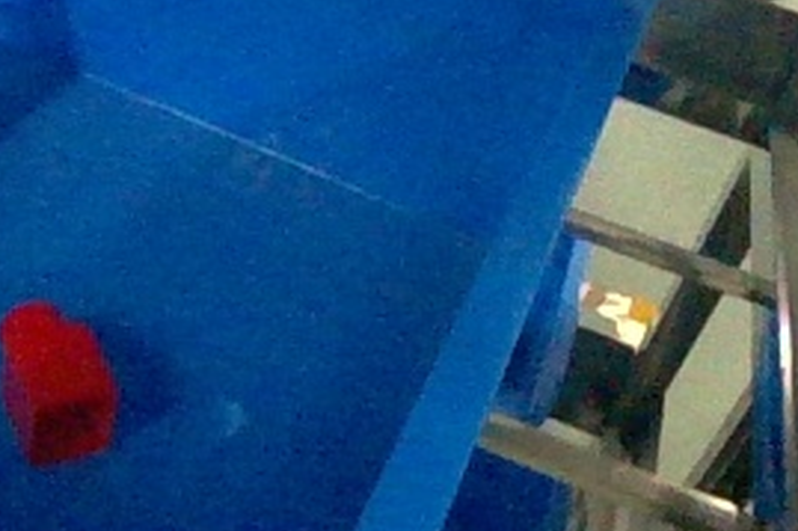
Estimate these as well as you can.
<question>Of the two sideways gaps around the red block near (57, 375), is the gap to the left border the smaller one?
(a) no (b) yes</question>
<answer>b</answer>
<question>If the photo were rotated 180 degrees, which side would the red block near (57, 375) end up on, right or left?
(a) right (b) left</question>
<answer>a</answer>
